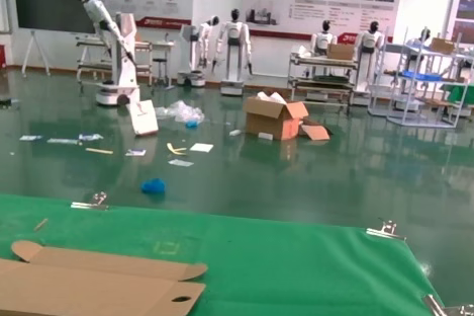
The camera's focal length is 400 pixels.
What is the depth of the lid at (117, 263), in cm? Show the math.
Actual size: about 29.6 cm
Opposite edges: (12, 250), (201, 274)
Apparent size = sqrt((201 - 12)^2 + (274 - 250)^2) = 191 px
Depth = focal length * actual size / apparent size = 400 * 29.6 / 191 = 62.0 cm
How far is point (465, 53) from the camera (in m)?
5.693
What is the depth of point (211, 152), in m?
3.791
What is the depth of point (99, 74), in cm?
634.2
